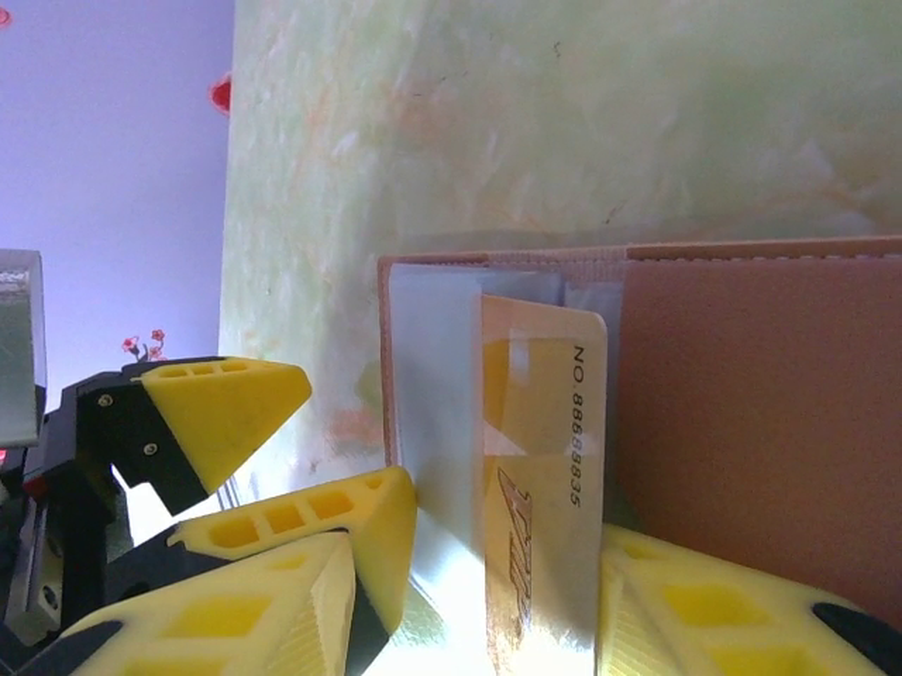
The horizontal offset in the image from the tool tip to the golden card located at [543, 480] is 0.5 inches right.
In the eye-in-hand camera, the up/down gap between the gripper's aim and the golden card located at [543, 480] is 0.4 inches up.
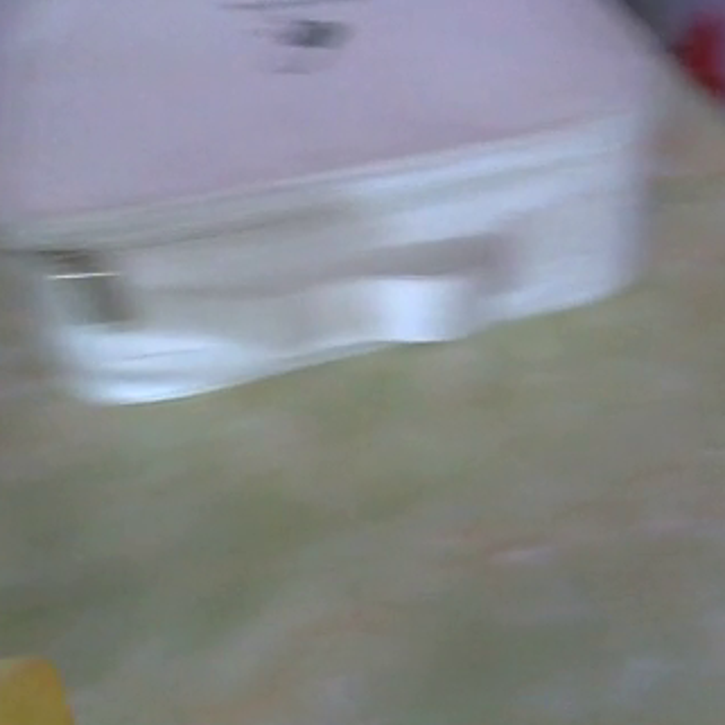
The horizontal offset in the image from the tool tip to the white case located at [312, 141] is 2.5 inches left.
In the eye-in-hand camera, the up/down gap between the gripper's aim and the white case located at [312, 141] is 0.3 inches up.
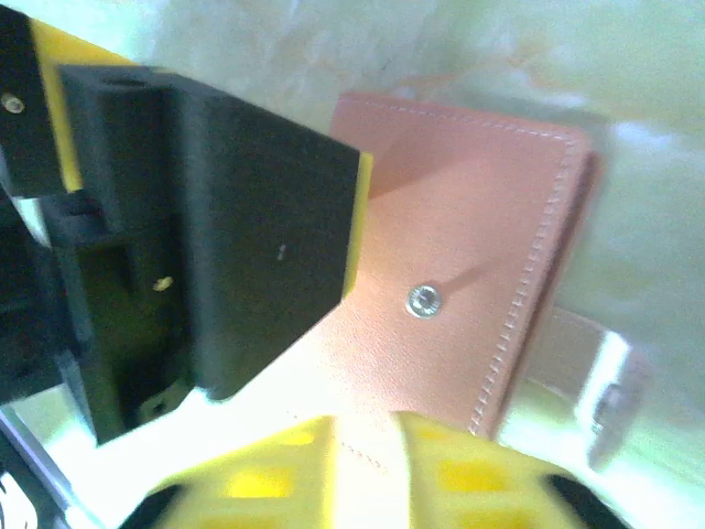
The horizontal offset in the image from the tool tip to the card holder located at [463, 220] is 1.1 inches right.
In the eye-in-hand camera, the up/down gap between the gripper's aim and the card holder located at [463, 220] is 1.3 inches up.
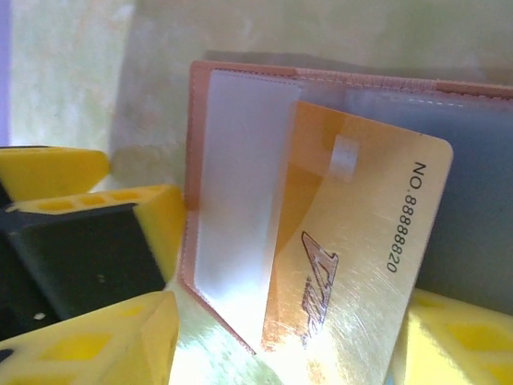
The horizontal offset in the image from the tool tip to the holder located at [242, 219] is 0.5 inches left.
